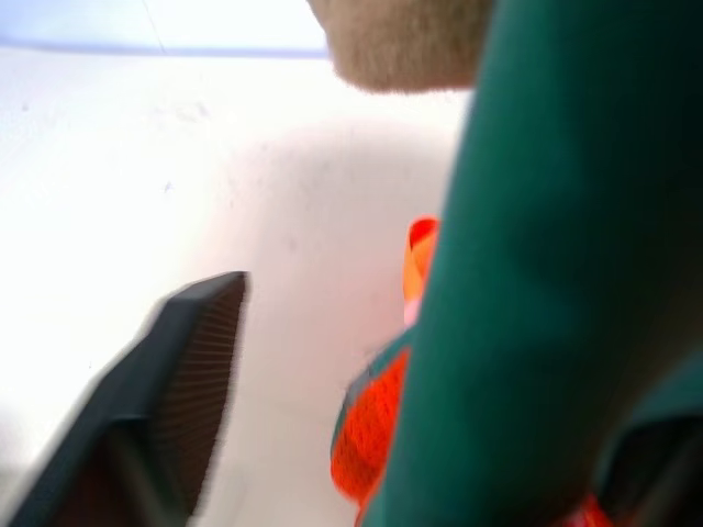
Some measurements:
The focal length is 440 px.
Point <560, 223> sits 4.4 cm from the camera.
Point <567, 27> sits 5.3 cm from the camera.
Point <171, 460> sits 6.3 cm from the camera.
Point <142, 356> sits 6.6 cm from the camera.
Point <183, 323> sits 7.1 cm from the camera.
